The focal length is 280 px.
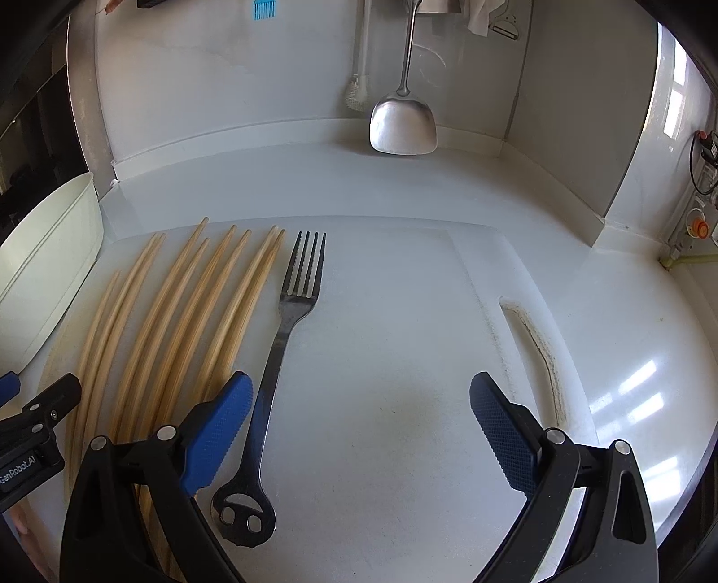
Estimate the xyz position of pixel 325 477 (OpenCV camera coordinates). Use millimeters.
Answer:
(-15, 72, 98)

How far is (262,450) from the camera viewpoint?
4.05 inches

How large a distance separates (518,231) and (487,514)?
0.255m

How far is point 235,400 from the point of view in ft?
0.305

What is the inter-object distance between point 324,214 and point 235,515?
0.224 metres

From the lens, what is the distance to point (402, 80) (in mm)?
277

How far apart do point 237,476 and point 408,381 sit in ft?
0.299

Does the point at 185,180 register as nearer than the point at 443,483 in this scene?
No

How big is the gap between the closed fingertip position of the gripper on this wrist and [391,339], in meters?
0.028

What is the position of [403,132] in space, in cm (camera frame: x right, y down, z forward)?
(5.7, -23.1, 31.5)

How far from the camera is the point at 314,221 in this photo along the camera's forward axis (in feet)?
0.687

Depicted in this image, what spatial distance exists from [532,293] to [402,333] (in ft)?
0.364

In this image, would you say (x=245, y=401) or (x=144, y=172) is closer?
(x=245, y=401)

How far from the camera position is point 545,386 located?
0.130 metres

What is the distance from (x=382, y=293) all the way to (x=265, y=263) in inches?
2.96

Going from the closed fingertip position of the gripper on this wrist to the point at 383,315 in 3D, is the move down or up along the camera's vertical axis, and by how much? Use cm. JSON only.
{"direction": "up", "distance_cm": 3.1}

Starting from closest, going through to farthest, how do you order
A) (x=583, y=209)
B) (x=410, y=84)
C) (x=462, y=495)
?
(x=462, y=495), (x=583, y=209), (x=410, y=84)

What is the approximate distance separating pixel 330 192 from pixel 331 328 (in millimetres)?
169

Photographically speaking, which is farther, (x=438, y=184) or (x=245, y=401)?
(x=438, y=184)

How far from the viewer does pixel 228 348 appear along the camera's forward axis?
0.127 m

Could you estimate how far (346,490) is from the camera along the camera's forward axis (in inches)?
3.75

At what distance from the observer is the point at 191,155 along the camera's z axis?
34.9 centimetres

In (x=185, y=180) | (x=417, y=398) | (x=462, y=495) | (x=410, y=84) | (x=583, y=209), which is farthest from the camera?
(x=410, y=84)

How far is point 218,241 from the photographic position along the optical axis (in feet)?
0.608

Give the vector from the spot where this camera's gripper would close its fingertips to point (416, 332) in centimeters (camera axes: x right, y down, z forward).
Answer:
(2.9, -2.2, 1.9)

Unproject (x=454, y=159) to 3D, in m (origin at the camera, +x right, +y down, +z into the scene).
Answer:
(0.142, -0.223, 0.363)

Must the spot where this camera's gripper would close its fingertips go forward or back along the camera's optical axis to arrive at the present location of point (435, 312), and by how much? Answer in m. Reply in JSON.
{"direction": "forward", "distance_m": 0.029}
